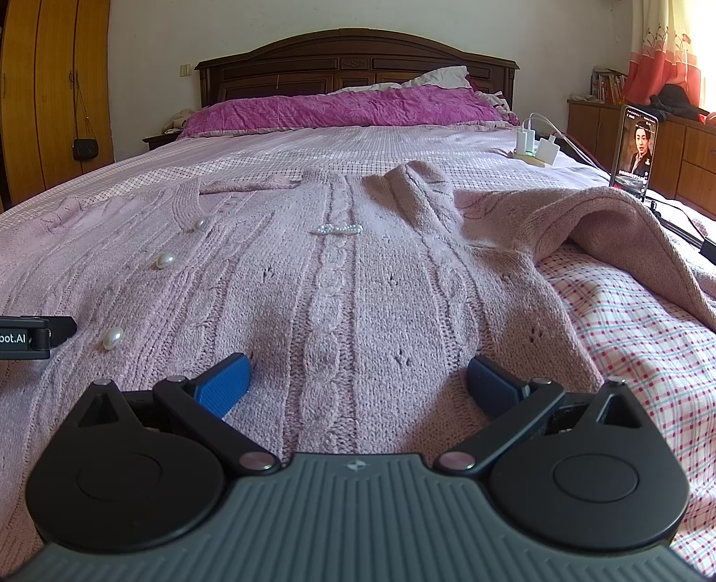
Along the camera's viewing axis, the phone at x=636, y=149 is 33.2 centimetres out.
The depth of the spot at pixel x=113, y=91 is 182.5 centimetres.
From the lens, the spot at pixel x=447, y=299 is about 16.5 centimetres away.
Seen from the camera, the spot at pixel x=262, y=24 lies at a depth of 165.7 centimetres.
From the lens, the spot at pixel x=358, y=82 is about 181.4 centimetres away.
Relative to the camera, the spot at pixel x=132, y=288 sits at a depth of 17.0 centimetres.
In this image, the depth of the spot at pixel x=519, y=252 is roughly 19.0 centimetres.
